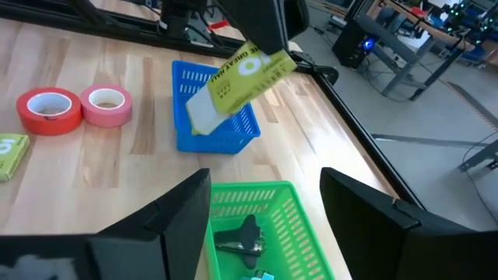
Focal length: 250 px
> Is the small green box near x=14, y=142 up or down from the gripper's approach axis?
You'd move down.
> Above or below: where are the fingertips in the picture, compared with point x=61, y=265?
The fingertips appear above point x=61, y=265 in the picture.
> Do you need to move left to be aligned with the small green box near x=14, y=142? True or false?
true
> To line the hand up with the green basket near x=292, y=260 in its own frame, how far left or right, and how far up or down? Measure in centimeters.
The gripper should go 3.9 cm to the right and 16.7 cm down.
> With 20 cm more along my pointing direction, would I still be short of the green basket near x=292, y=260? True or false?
false
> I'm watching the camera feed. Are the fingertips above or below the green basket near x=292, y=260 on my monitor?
The fingertips appear above the green basket near x=292, y=260 in the picture.
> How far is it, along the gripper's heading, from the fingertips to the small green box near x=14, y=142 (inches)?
I'd say 5.8 in.
